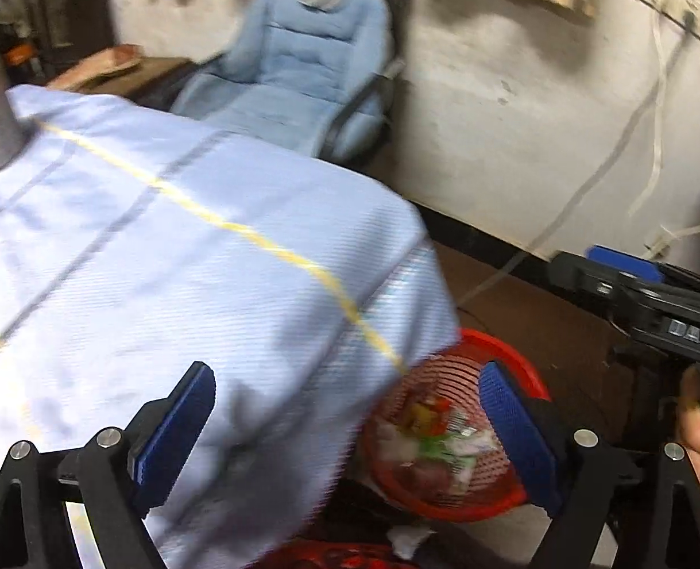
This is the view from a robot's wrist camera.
> depth of the point at (76, 106)
Report lengths in cm.
Roughly 29.1 centimetres.
> What's the as-the-crow-flies distance from the point at (541, 296) to the point at (306, 186)? Report lengths in cm.
Roughly 113.6 centimetres.
> What's the camera's distance to the point at (317, 184)? Report lengths in cm.
Roughly 20.2 centimetres.
> Looking at this photo, would you say the point at (541, 296) is nearer to the camera than the point at (306, 186)? Reply YES or NO.
NO.
> Check whether the point at (365, 80) lies at a greater depth than the point at (98, 261). Reply YES or NO.
YES.
> How far back from the lens is the point at (238, 268)? Report lengths in cm.
Roughly 16.5 centimetres.
> In the actual world, the point at (365, 80) is how far from the point at (76, 106)? Report lengths in cm.
Roughly 61.0 centimetres.
